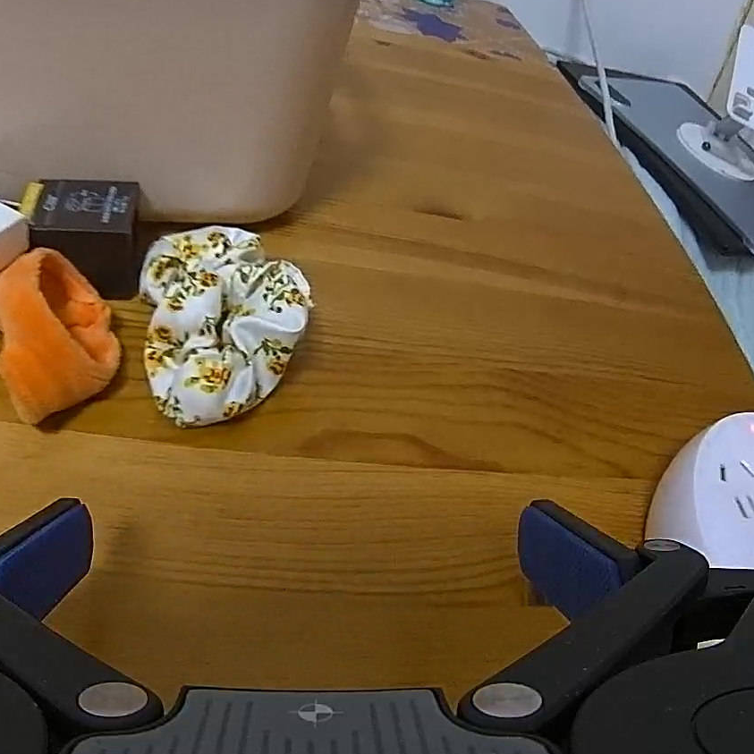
Question: If I want to set a napkin beside the floral scrunchie on the side away from the white power adapter, which side of the floral scrunchie is that in the image, right or left?
Answer: left

Question: Scanning the image right to left, which of the white power adapter or the orange sock at x=54, y=332 would the arm reach last?
Answer: the orange sock

Question: Suppose a hand passes sideways just in front of the lens, blocking the floral scrunchie earlier than the orange sock at x=54, y=332. From which side, right or left, did it enter?
Answer: right

Question: Would nudging the camera rightward bring the dark brown box at x=86, y=223 closer to the middle of the view?
Answer: no

Question: If you stood where the camera is, facing the same way, which way, right or left, would you turn your head to look straight at the beige plastic bin at x=32, y=53?
Answer: left

